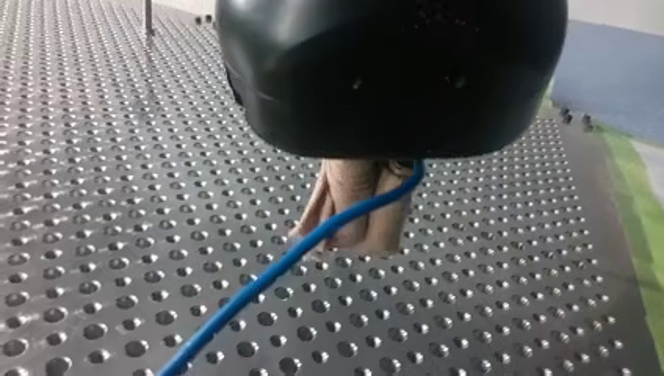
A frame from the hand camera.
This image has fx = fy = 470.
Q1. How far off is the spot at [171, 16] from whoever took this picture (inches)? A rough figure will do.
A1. approx. 28 inches

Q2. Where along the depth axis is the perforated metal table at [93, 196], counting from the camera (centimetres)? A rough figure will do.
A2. approx. 29 centimetres

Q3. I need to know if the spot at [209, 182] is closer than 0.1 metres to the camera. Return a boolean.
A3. false

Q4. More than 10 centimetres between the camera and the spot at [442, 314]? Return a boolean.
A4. true

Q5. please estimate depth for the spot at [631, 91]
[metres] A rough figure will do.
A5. approx. 0.77 metres

